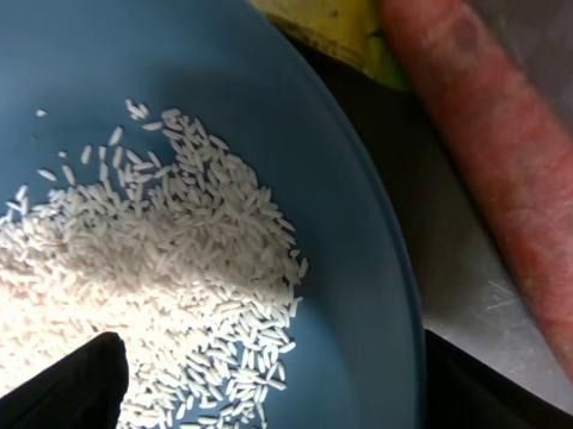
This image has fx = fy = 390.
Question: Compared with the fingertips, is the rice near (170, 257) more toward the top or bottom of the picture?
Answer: Top.

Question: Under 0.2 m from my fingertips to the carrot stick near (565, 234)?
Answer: Yes.

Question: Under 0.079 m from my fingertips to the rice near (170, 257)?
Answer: Yes.

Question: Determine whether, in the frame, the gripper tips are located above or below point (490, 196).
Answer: Below.

